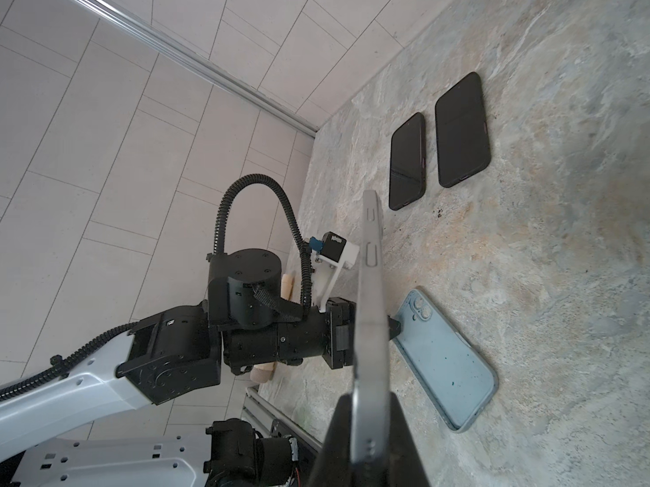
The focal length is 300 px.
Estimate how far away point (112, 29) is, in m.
0.695
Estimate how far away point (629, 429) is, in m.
0.206
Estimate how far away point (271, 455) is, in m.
0.468
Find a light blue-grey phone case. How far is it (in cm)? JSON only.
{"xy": [457, 379], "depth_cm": 31.8}
